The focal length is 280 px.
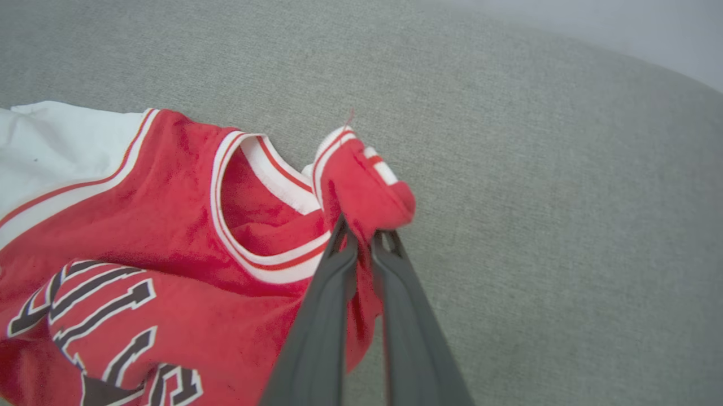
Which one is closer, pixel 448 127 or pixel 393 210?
pixel 393 210

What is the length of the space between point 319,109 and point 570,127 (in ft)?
0.67

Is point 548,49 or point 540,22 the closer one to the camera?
point 548,49

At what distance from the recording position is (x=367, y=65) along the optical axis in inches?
9.15

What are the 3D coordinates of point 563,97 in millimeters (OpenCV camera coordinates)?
(176, -89, 232)

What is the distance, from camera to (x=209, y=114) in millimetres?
211

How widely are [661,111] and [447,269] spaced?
260mm

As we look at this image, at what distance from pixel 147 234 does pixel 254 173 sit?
0.07m

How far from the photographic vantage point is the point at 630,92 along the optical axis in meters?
0.24

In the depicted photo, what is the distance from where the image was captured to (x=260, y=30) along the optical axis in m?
0.24

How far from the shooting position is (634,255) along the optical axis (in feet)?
0.62

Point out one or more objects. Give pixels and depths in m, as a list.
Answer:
- garment (361, 197): 0.093 m

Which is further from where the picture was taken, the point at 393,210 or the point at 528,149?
the point at 528,149

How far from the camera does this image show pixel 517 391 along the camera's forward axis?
161mm

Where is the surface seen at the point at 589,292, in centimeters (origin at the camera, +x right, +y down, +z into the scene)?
(15.4, 6.3, 17.9)

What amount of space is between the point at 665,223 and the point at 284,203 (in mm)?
283

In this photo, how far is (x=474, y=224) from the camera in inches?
7.41

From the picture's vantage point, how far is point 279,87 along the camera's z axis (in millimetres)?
221
